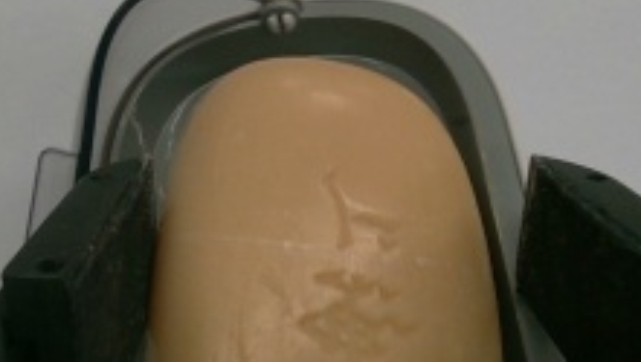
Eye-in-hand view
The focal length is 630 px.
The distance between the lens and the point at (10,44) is 18cm.
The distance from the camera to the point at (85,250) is 7cm.
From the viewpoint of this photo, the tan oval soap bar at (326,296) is 8cm away.
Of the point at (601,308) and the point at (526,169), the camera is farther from the point at (526,169).
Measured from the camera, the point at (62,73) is 18cm away.
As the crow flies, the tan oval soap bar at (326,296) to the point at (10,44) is 15cm.
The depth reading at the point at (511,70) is 21cm.
